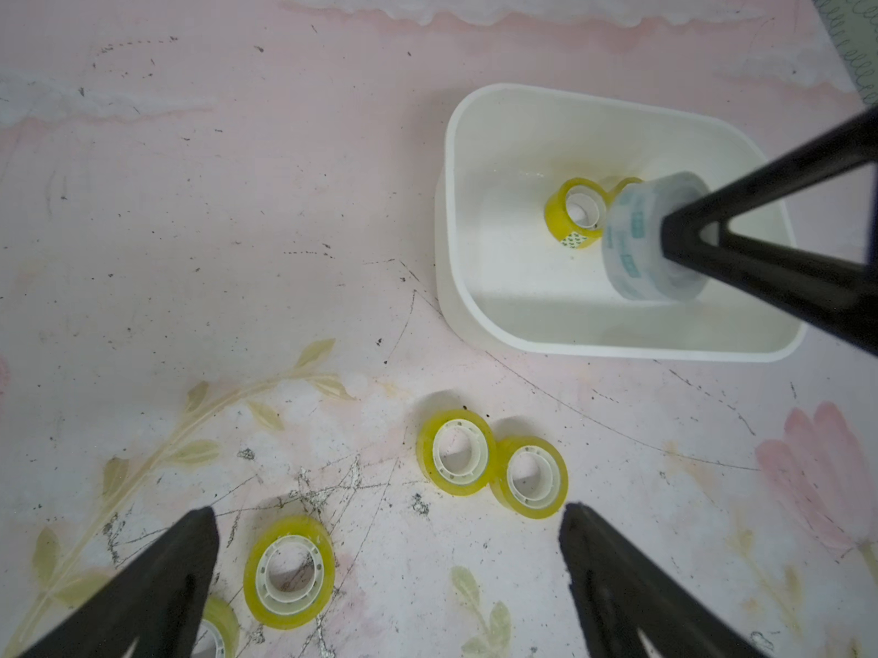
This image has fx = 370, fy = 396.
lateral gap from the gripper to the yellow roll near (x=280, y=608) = Left by 2 inches.
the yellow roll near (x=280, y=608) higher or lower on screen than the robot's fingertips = Lower.
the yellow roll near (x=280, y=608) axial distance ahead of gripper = 2 inches.
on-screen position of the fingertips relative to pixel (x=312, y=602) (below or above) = Above.
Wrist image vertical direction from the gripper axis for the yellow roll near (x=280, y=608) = Down.
